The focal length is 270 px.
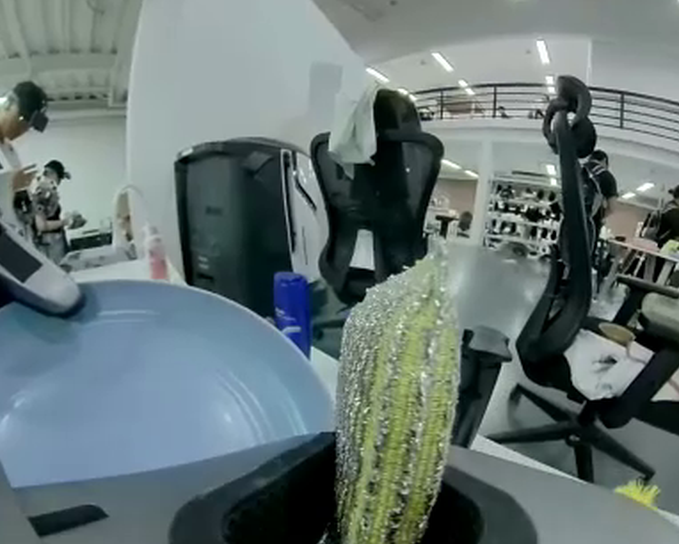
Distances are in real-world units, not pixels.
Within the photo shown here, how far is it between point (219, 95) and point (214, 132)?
257mm

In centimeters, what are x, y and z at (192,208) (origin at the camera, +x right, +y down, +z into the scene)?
(-78.4, -35.0, 135.7)

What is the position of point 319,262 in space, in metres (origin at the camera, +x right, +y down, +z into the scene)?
(-0.096, -0.047, 1.275)

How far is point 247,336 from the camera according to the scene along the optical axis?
0.573 ft

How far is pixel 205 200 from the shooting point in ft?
4.254

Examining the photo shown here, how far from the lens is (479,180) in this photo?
5022 millimetres

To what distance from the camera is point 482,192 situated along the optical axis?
5031mm

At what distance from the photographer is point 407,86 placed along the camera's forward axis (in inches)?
218.79

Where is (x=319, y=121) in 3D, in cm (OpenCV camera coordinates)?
(-17.9, -125.3, 213.0)

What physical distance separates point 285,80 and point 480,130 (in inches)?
181.73

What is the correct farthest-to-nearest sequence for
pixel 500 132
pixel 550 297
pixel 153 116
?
pixel 500 132
pixel 153 116
pixel 550 297

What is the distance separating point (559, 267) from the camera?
61.4cm

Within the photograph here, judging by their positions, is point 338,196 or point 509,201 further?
point 509,201

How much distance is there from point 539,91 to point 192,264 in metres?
6.642

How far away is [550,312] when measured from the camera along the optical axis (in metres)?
0.604

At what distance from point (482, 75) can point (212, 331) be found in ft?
22.784

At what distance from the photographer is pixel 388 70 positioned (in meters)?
5.436

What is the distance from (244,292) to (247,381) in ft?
4.039

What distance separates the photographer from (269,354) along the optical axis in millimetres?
172

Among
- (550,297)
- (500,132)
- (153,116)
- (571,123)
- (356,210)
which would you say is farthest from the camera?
(500,132)

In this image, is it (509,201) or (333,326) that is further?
(509,201)

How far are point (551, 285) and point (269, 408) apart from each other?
0.799 m
